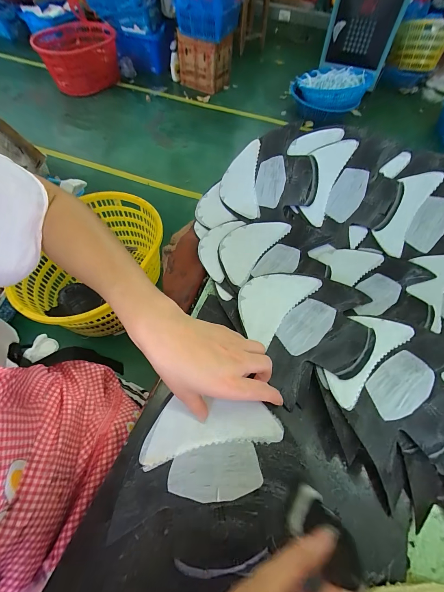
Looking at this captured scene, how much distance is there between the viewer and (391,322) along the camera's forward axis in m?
0.348

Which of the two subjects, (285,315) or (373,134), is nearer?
(285,315)

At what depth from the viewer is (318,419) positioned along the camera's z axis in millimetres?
307

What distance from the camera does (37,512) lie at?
11.11 inches

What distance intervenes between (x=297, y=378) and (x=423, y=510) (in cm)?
18.0

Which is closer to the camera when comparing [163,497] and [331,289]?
[163,497]

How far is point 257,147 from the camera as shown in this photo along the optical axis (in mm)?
488

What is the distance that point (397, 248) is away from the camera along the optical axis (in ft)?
1.414

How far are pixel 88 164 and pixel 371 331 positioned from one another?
211.8cm

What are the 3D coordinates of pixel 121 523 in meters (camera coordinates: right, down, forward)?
(-0.094, 0.214, 0.258)

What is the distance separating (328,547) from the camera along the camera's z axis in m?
0.199

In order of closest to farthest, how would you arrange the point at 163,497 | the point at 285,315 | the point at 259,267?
the point at 163,497 → the point at 285,315 → the point at 259,267

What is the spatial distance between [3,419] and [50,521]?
157 mm

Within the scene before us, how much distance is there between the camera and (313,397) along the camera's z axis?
1.032 ft

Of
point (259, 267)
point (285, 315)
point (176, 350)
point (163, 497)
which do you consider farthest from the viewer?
point (259, 267)

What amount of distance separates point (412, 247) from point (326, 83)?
250.7 centimetres

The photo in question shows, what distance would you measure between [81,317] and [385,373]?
0.881 m

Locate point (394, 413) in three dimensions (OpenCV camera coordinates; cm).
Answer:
(18.7, 12.6, 28.2)

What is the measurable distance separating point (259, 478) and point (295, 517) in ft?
0.148

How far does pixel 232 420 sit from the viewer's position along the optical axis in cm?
30.2

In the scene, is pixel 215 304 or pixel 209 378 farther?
pixel 215 304

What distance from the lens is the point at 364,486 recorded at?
27.5 cm

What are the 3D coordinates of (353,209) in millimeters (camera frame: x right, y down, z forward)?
(226, -149, 445)
